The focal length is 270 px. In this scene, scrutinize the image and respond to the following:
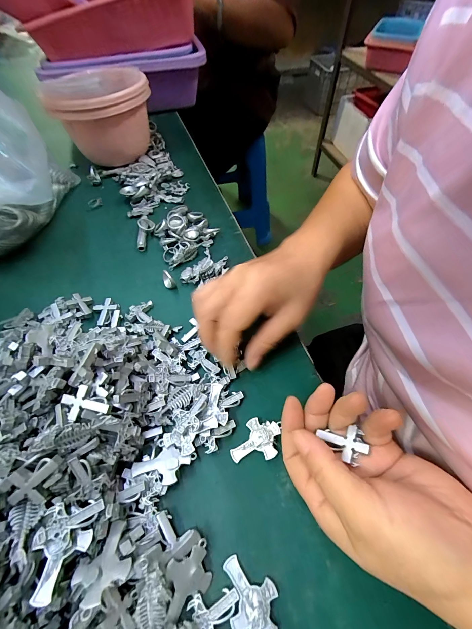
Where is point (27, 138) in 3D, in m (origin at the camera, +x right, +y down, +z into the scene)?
(-0.233, -0.197, 0.301)

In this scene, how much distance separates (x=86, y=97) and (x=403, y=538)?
20.51 inches

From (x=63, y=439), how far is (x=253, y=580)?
15.5cm

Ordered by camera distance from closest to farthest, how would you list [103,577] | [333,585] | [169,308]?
[103,577] → [333,585] → [169,308]

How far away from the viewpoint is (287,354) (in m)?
0.26

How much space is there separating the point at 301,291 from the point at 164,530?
0.20 m

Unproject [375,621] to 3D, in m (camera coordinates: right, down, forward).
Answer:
(0.086, 0.189, 0.166)

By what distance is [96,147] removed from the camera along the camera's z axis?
0.41 m

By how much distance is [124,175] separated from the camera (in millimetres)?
417

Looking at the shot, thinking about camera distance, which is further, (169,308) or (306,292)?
(169,308)

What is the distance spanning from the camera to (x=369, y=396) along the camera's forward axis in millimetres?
280

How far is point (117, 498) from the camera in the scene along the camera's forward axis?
187 millimetres

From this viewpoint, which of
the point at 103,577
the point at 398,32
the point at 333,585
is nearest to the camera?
the point at 103,577

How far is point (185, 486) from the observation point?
20.6 centimetres

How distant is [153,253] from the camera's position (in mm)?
342

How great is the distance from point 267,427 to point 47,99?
47.7 cm

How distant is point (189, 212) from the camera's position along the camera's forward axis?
1.229 feet

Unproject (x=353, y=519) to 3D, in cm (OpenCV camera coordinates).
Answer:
(6.0, 10.5, 13.8)

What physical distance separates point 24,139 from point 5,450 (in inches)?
12.75

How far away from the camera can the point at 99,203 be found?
0.40 m

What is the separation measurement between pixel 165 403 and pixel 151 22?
633 mm
